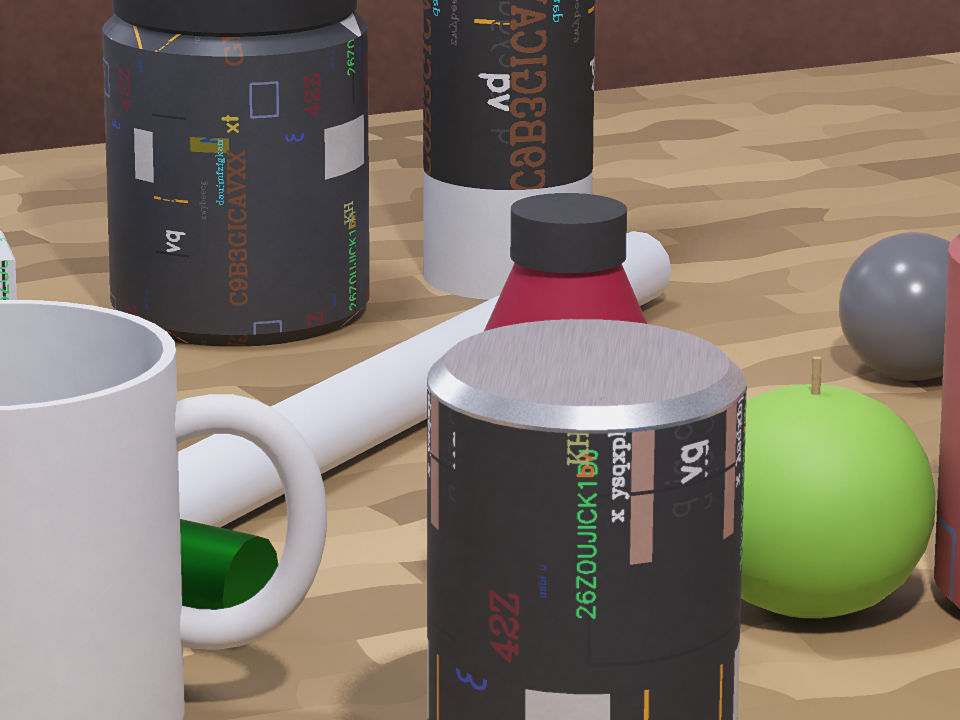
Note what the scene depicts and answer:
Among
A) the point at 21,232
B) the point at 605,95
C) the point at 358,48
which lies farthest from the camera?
the point at 605,95

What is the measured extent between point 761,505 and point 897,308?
8.48 inches

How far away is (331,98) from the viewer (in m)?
1.185

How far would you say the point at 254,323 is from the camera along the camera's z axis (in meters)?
1.194

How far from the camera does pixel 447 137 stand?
124.5 centimetres

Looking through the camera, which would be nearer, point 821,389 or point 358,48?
point 821,389

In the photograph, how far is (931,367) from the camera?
45.33 inches

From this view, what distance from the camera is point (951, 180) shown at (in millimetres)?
1410

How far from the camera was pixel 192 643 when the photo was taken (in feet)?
2.950

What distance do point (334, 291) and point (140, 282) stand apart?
0.065 meters

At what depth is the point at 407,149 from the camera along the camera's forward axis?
1454mm

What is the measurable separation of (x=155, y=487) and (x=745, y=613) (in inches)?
7.41

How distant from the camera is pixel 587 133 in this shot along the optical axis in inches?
49.36

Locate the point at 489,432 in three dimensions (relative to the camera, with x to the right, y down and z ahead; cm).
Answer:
(0.2, 1.6, 80.3)

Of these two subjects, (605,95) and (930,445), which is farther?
(605,95)

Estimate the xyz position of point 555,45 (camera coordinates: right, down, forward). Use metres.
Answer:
(0.026, -0.108, 1.230)

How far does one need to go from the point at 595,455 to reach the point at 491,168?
0.452 meters

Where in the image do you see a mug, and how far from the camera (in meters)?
[118,516], 0.859 meters
